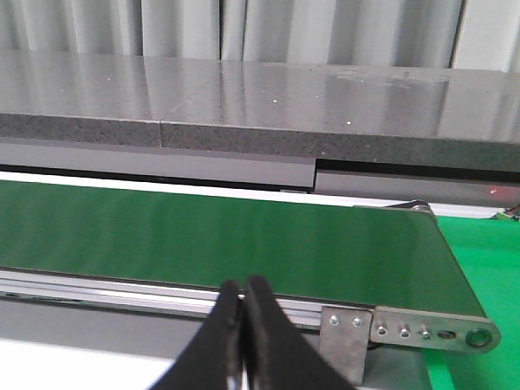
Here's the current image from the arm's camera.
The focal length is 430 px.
What is the up/down distance the TCP must travel in the tool frame to align with the bolted end bracket?
12.0 cm down

What's the camera depth reading for the bolted end bracket?
approximately 29.8 cm

The bolted end bracket, relative to the gripper: left side or right side?
right

